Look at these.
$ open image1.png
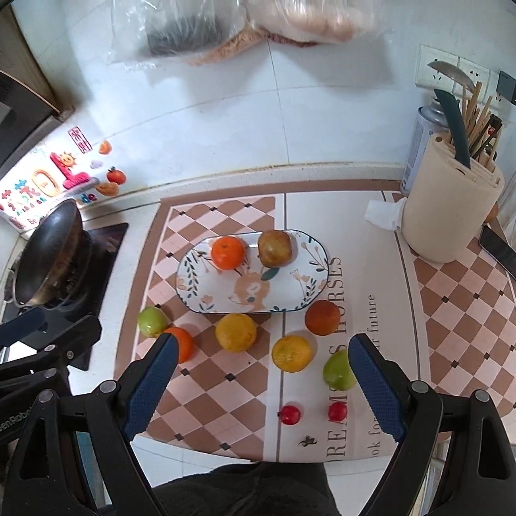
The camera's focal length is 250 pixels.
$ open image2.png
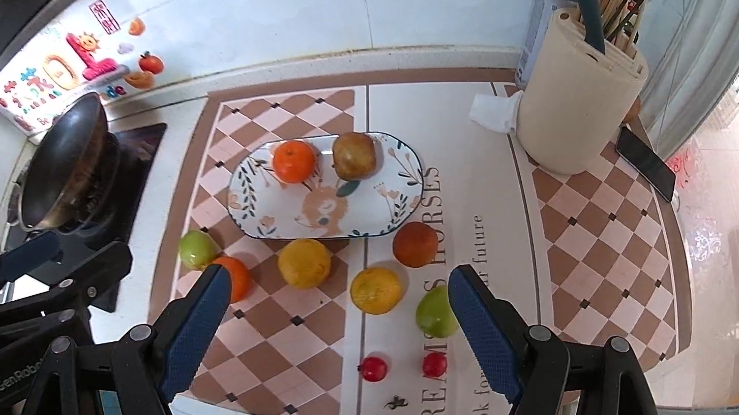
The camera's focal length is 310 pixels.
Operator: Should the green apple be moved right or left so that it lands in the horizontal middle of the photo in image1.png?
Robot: right
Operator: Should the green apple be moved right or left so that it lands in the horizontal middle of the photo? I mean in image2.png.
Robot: right
